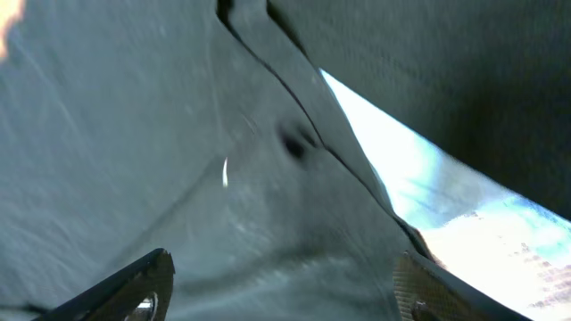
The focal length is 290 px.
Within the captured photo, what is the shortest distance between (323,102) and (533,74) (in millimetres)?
67

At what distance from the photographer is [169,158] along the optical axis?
178 millimetres

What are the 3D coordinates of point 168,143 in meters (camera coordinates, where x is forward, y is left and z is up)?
(0.175, 0.070, 0.010)

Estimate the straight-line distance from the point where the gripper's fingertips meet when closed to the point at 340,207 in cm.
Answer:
5.0

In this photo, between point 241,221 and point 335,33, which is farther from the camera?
point 241,221

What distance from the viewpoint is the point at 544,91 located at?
8.6 centimetres

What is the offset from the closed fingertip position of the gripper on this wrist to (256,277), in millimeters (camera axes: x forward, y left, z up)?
(79, 16, -36)

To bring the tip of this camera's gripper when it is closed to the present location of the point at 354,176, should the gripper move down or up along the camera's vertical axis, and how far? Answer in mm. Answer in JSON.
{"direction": "up", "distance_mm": 28}

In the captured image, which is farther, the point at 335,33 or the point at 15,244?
the point at 15,244

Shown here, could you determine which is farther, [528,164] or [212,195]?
[212,195]

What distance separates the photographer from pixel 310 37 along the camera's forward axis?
0.113 meters

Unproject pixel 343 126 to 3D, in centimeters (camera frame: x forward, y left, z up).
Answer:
(11.9, -2.5, 1.4)

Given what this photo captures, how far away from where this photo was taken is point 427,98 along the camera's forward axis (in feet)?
0.331

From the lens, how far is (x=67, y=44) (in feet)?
0.628

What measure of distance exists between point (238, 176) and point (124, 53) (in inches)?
3.99

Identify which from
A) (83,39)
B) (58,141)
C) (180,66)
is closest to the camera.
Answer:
(180,66)

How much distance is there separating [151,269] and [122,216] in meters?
0.164

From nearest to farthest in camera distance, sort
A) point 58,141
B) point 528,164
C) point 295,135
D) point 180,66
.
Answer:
point 528,164
point 295,135
point 180,66
point 58,141

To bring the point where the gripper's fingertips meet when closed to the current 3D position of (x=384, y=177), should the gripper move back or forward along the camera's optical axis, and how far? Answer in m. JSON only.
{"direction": "forward", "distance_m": 0.022}

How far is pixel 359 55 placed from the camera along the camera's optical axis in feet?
0.352

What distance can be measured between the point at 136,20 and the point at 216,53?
58 mm

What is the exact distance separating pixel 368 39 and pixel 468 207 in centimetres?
7.2

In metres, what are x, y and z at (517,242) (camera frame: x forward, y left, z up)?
(0.107, -0.088, -0.031)

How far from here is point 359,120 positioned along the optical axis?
11.4 centimetres

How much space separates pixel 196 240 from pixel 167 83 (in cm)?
10.0

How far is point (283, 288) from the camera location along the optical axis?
0.167 m

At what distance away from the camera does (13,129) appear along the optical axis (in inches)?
10.22
